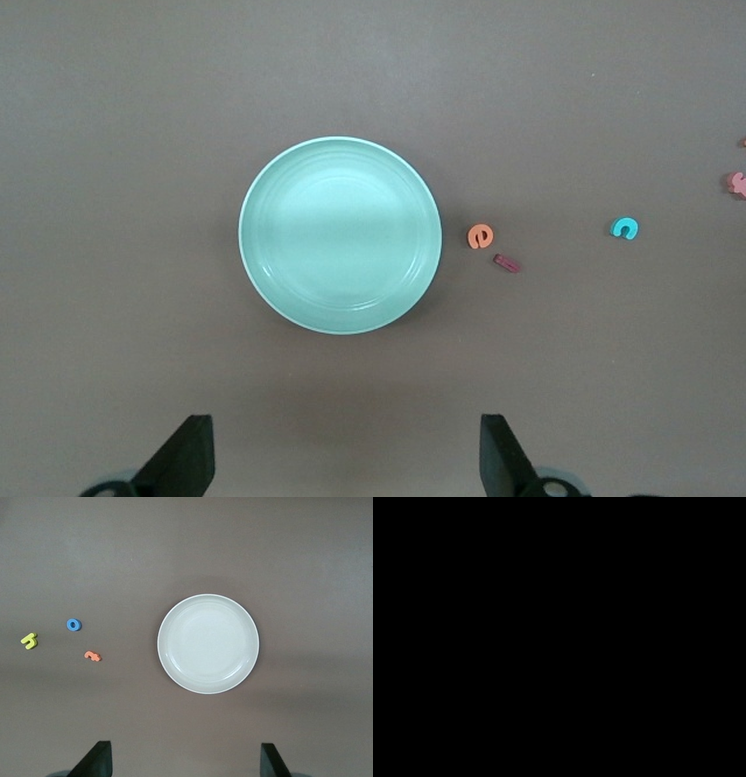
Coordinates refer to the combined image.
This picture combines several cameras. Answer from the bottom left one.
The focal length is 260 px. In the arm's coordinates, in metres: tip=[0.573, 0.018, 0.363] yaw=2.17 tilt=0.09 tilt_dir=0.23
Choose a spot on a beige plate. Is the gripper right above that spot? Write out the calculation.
Beige plate: pixel (209, 643)
Going straight down, the gripper lands at: (203, 649)
Error right in the image ≈ 0.011 m
Error up in the image ≈ 0.013 m
Image right, in the arm's axes = (cos(yaw), sin(yaw)) = (cos(2.17), sin(2.17)) = (-0.564, 0.826)
Image up, in the arm's axes = (-sin(yaw), cos(yaw)) = (-0.826, -0.564)
Move = error right · image right + error up · image up = 0.011 · (-0.564, 0.826) + 0.013 · (-0.826, -0.564) = (-0.017, 0.002) m
Target = tip + move = (0.573, 0.018) + (-0.017, 0.002) = (0.556, 0.020) m
Distance to move = √((-0.017)² + 0.002²) = 0.017 m
Lined up (within 0.02 m)? 0.017 < 0.02, so yes
